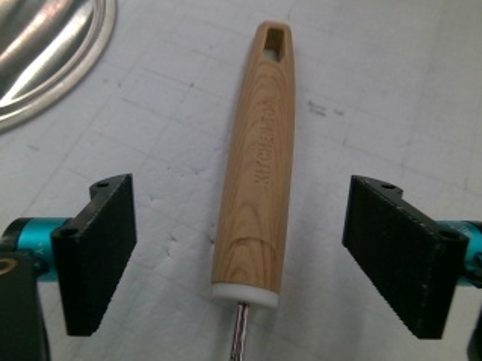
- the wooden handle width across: 22 millimeters.
